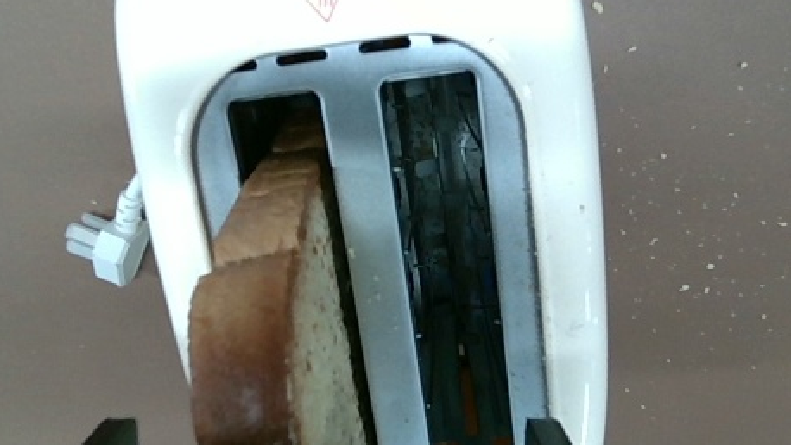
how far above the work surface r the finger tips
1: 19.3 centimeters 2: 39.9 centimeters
1
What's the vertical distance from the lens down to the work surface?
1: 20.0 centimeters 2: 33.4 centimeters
2
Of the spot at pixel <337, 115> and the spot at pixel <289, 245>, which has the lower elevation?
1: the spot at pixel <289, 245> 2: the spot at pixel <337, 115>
2
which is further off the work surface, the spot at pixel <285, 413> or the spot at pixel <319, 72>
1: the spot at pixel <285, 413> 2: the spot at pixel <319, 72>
1
